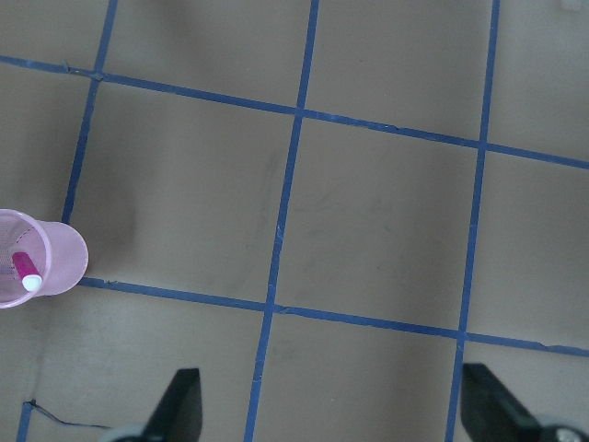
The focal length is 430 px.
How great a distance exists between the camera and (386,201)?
0.529 meters

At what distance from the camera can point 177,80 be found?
0.515m

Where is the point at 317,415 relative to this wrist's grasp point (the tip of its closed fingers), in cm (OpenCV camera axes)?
(1.2, 17.0, 34.1)

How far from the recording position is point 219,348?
496mm

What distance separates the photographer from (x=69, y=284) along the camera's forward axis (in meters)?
0.465

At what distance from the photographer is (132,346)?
48.7 centimetres

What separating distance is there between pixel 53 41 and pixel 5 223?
22.7 centimetres

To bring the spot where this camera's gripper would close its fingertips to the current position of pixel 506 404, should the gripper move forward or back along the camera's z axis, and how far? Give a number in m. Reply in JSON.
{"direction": "back", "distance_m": 0.044}

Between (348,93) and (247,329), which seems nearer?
(247,329)

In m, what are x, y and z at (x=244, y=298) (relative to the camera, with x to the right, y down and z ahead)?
(-0.061, 0.091, 0.503)

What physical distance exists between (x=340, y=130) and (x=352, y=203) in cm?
9.3

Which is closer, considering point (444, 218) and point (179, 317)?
point (179, 317)

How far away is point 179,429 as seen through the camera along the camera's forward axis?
12.0cm

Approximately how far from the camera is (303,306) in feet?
1.671

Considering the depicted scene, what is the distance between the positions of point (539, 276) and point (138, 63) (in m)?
0.561

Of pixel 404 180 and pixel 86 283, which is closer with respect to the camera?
pixel 86 283

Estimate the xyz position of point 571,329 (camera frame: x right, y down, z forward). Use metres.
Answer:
(0.348, 0.137, 0.540)

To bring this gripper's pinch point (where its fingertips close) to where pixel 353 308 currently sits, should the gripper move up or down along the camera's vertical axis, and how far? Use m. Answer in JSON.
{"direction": "down", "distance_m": 0.048}

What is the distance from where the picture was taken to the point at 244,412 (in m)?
0.494

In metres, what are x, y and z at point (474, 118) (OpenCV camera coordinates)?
(0.228, -0.132, 0.548)

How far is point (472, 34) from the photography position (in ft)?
1.826

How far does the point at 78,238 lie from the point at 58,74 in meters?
0.199

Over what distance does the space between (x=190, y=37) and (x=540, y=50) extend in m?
0.455

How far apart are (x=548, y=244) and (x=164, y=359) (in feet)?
1.616

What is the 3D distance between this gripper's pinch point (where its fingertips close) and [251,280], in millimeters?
352
